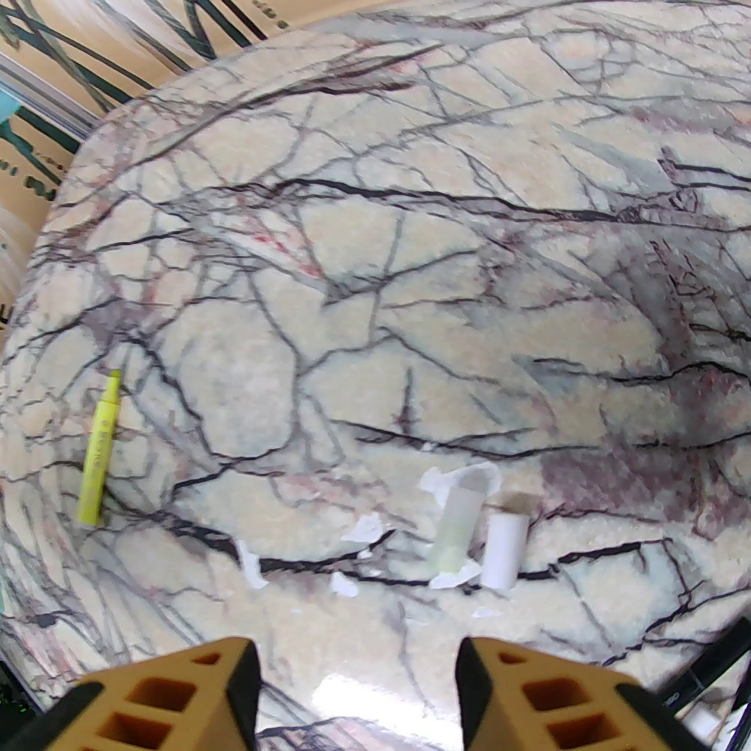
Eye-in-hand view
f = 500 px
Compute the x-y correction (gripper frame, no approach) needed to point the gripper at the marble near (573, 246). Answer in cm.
Aligning the claw with the marble near (573, 246) in the gripper's frame takes 9.7 centimetres to the right and 4.4 centimetres up.
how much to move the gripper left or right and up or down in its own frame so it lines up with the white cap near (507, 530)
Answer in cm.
It's 5.6 centimetres to the right and 5.2 centimetres down.
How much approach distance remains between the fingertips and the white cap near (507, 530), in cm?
7.8 centimetres ahead.
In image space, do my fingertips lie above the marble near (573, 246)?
No.
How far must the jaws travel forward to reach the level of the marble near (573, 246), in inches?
Looks like 6.3 inches.
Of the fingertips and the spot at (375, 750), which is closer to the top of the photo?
The fingertips are nearer the top of the photo than the spot at (375, 750).
